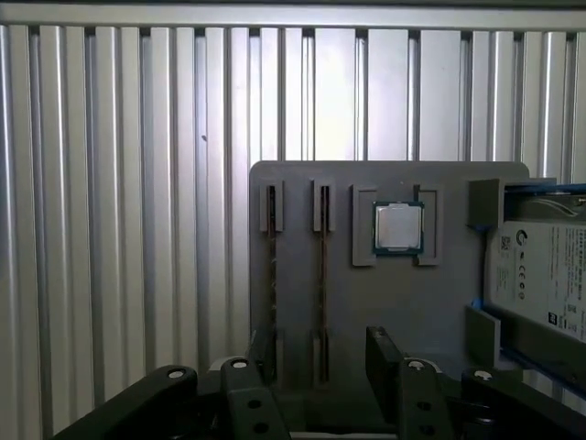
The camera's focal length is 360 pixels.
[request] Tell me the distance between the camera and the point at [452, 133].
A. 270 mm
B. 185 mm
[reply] A. 270 mm
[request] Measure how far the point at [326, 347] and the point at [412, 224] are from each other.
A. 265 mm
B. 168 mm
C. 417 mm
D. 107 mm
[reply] D. 107 mm
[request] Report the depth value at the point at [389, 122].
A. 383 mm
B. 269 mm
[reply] B. 269 mm
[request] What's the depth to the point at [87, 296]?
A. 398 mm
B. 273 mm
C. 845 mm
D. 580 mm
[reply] B. 273 mm
